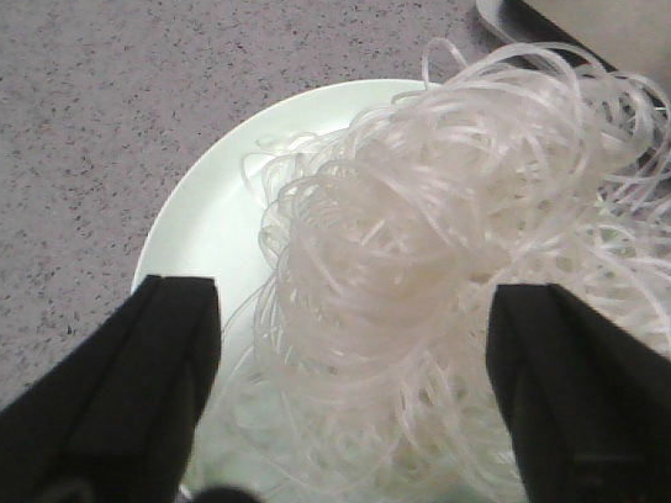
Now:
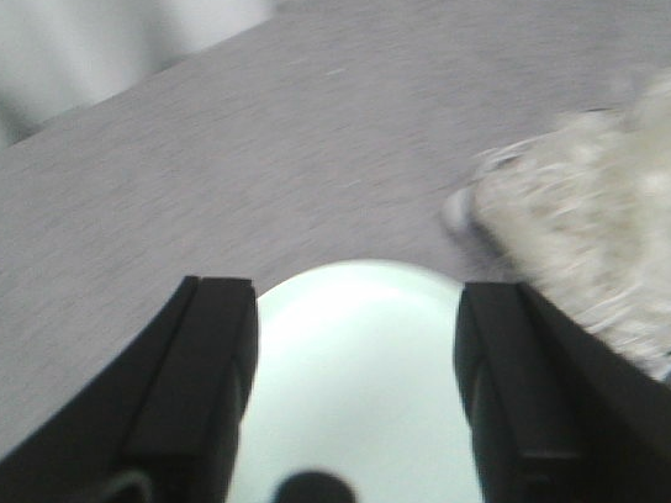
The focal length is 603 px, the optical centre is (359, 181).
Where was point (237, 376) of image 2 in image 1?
on the gripper
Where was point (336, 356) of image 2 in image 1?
hidden
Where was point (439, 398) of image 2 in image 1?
hidden
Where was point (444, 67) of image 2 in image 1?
out of view
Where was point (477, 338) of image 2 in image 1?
on the gripper
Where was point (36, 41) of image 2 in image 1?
out of view
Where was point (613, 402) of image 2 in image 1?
on the gripper
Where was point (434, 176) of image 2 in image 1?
out of view
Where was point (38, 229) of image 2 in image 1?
out of view
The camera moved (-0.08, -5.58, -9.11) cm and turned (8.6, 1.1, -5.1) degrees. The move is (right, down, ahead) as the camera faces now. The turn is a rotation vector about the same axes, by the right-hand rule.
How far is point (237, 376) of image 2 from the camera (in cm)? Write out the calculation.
Match in image 1: it moves with the camera, so can't triangulate
Estimated depth ≈ 9.2 cm
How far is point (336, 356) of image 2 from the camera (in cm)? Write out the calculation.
Match in image 1: hidden, so can't triangulate
Estimated depth ≈ 35.3 cm
